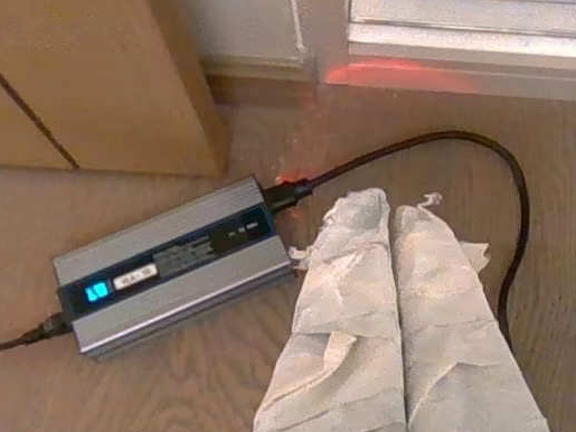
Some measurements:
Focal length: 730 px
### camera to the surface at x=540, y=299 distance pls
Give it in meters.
0.731 m

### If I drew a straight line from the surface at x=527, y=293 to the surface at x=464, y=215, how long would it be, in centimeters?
10.4 cm

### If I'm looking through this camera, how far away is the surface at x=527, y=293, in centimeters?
73.4 cm

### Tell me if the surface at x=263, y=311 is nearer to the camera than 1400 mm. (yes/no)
Yes

